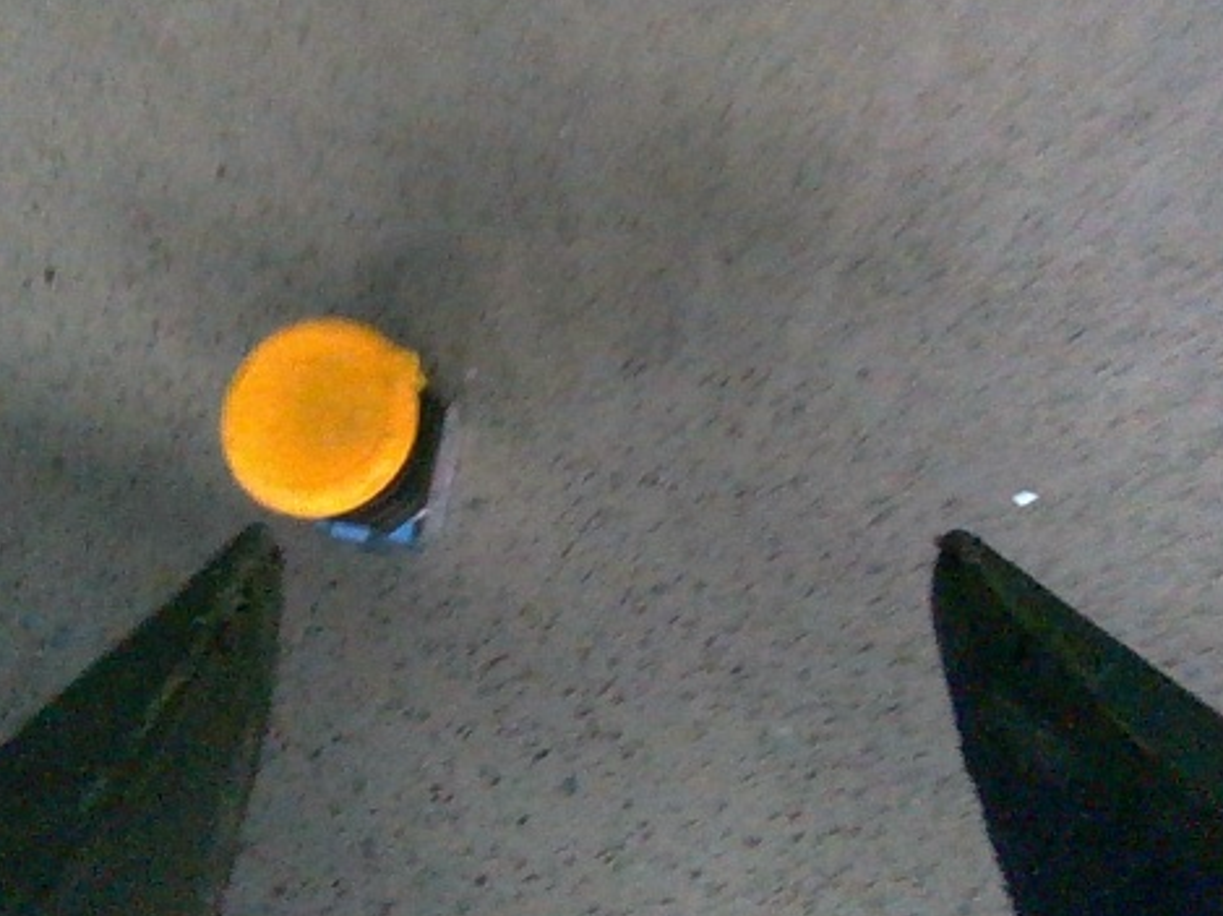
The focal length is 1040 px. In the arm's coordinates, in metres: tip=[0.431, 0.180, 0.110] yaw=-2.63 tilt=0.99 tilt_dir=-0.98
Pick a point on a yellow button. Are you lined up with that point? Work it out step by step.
Yellow button: at (322, 411)
Going straight down, the gripper lands at: (619, 714)
Gap right in the image ≈ -0.051 m
Gap up in the image ≈ 0.044 m
Image right, in the arm's axes = (cos(yaw), sin(yaw)) = (cos(-2.63), sin(-2.63)) = (-0.872, -0.490)
Image up, in the arm's axes = (-sin(yaw), cos(yaw)) = (0.490, -0.872)
Move = gap right * image right + gap up * image up = -0.051 * (-0.872, -0.490) + 0.044 * (0.490, -0.872) = (0.066, -0.013) m
New position = tip + move = (0.431, 0.180) + (0.066, -0.013) = (0.497, 0.167) m
Distance to move = sqrt(0.066^2 + (-0.013)^2) = 0.067 m
Lined up (within 0.02 m)? 0.067 >= 0.02, so no
